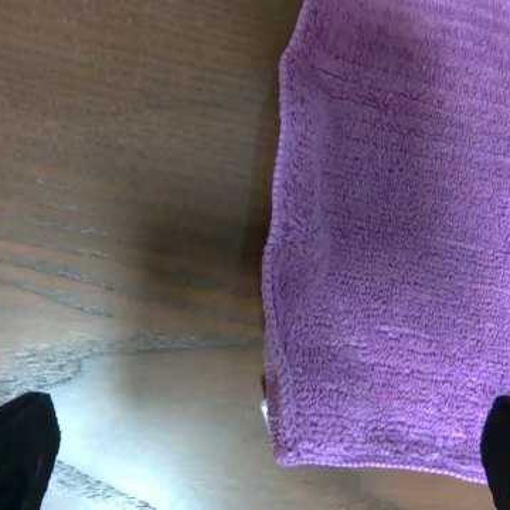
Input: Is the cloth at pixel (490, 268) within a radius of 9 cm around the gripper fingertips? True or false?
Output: false
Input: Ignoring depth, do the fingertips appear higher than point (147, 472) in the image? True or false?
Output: true
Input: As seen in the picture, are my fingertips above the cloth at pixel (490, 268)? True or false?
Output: false
